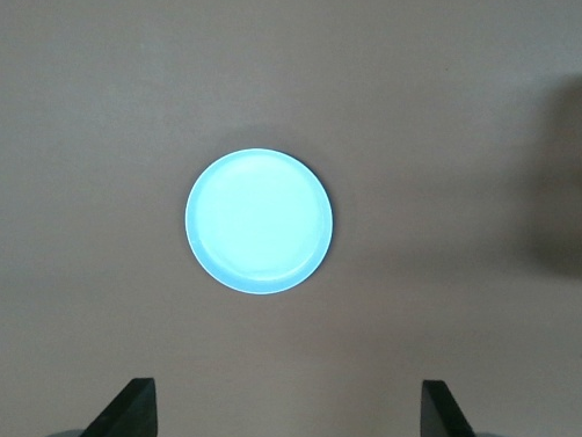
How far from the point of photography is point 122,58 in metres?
0.570

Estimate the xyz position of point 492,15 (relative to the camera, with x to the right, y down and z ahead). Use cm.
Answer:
(23.8, -24.0, 52.3)

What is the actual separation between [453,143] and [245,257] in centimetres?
30.4

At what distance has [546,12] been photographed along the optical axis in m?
0.517

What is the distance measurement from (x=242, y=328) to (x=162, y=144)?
0.872 feet

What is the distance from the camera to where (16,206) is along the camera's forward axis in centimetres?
61.6

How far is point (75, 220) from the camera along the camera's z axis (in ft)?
2.006

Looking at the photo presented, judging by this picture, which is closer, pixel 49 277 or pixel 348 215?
pixel 348 215

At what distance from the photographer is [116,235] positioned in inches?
24.03

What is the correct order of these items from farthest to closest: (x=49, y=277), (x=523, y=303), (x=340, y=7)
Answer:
1. (x=49, y=277)
2. (x=523, y=303)
3. (x=340, y=7)

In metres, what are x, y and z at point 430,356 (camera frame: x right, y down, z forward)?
(0.193, 0.190, 0.601)

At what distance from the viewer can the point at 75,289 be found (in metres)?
0.628

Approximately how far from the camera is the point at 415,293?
0.588m

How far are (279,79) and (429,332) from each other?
0.384 m

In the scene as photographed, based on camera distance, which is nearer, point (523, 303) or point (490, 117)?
point (490, 117)

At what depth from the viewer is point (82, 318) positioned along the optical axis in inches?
25.00

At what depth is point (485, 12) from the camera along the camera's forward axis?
0.523 m

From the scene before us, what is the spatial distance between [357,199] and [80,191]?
362 mm

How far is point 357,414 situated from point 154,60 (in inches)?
21.39

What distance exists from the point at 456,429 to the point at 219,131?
50.7cm

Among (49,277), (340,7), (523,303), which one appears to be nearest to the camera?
(340,7)

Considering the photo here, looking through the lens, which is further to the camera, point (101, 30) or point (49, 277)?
point (49, 277)

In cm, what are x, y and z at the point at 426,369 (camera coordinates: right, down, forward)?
(18.8, 20.9, 60.5)
